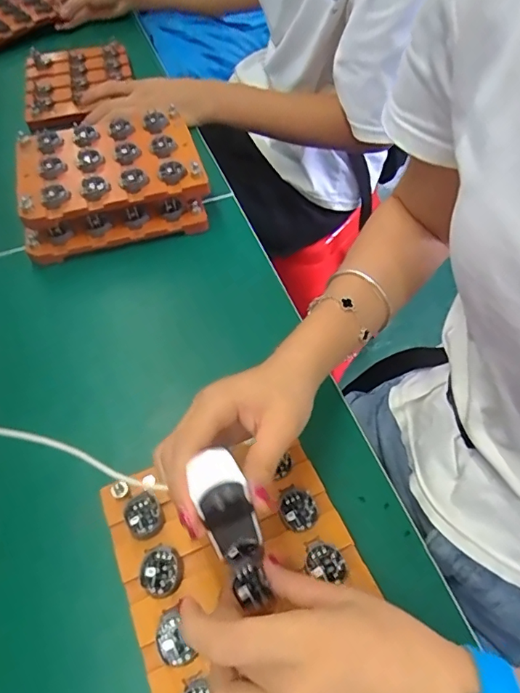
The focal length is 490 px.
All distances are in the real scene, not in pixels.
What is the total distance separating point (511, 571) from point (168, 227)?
1.427 feet

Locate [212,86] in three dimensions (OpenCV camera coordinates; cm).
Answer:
(-6.2, -33.7, 63.9)

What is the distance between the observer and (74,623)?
0.34 meters

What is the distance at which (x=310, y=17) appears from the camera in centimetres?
62.5

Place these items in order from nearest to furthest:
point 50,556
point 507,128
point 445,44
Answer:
point 507,128 < point 445,44 < point 50,556

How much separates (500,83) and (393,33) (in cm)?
34.8

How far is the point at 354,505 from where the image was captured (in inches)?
14.42

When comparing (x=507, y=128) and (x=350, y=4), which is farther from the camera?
(x=350, y=4)

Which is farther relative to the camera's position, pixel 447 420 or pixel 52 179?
pixel 52 179

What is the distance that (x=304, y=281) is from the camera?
886 millimetres

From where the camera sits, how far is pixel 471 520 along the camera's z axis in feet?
1.22

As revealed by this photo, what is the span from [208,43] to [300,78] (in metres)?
0.53

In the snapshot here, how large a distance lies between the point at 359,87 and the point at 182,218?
26.3 cm

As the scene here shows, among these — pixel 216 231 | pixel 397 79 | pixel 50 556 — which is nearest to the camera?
pixel 397 79

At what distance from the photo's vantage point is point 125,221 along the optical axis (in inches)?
20.84

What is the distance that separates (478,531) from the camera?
14.49 inches

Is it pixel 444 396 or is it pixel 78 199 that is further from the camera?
pixel 78 199

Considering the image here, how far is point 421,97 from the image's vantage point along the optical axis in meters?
0.30

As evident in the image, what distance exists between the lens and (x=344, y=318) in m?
0.36

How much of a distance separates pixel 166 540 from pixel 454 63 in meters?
0.34

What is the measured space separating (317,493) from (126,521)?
13.5cm

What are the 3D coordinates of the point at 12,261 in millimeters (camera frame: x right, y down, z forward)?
(-256, -87, 511)

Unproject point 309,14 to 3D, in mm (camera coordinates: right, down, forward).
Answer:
(63, -419, 623)
